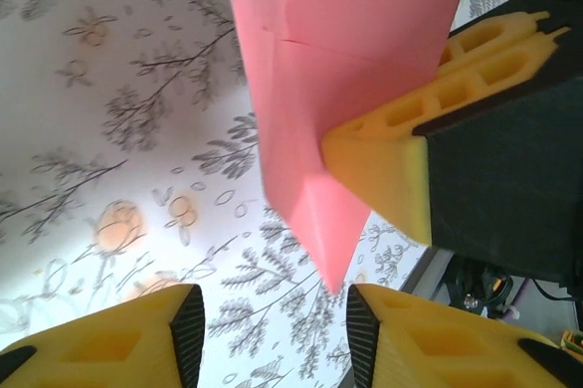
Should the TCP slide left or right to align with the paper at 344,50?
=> The answer is right.
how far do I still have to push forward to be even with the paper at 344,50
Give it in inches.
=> I'd say 1.6 inches.
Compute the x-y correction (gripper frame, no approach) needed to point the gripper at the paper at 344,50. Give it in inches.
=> It's 0.8 inches right and 2.1 inches up.
